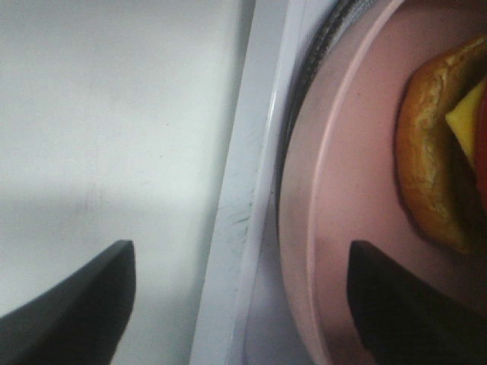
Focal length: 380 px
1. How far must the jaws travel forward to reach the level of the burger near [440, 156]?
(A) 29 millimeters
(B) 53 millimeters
B
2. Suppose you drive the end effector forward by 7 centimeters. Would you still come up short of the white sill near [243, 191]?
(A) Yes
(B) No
B
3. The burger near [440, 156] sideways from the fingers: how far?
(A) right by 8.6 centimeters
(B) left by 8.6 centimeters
A
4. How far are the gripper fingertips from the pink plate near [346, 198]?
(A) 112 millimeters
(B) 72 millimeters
B
